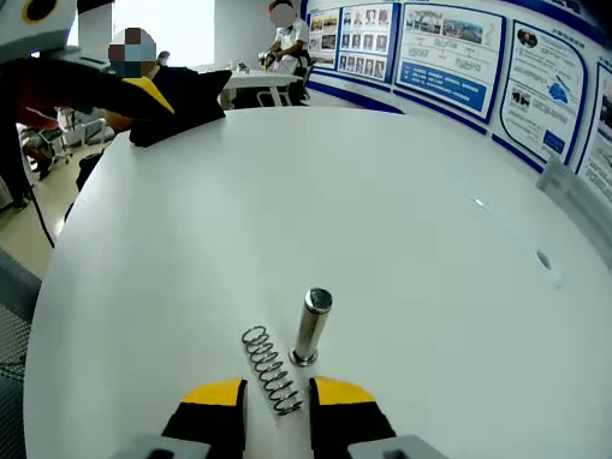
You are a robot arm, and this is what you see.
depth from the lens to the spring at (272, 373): 12.2 cm
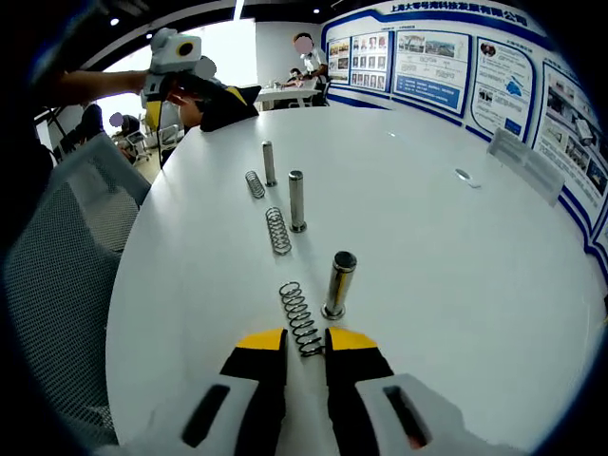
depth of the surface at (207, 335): 11.5 cm
